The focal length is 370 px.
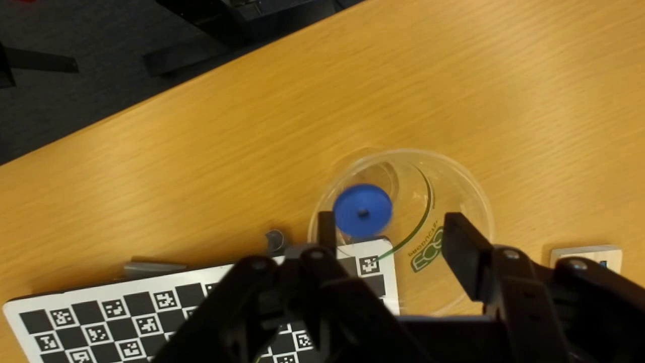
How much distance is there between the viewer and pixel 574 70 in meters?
0.268

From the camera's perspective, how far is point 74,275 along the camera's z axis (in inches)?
11.52

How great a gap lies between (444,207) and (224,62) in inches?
42.69

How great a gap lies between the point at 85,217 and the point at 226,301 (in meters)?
0.239

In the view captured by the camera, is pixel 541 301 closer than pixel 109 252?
Yes

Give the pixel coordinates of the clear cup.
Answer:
(424, 249)

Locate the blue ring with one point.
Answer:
[363, 210]

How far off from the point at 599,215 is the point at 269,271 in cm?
30.7

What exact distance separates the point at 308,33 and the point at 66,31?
1.288 metres

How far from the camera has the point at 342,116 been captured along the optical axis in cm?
26.9

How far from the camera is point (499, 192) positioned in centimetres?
29.2

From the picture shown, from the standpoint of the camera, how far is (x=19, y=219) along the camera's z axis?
0.279 meters

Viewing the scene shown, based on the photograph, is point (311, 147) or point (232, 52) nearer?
point (311, 147)

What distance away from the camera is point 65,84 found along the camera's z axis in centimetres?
122.9

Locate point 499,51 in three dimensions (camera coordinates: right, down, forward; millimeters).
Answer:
(124, -94, 262)

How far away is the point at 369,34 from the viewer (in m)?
0.255

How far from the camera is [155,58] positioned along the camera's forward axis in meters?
1.156

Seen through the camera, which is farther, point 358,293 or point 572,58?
point 572,58

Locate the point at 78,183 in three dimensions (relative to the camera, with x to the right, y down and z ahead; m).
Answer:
(-0.182, -0.001, 0.274)
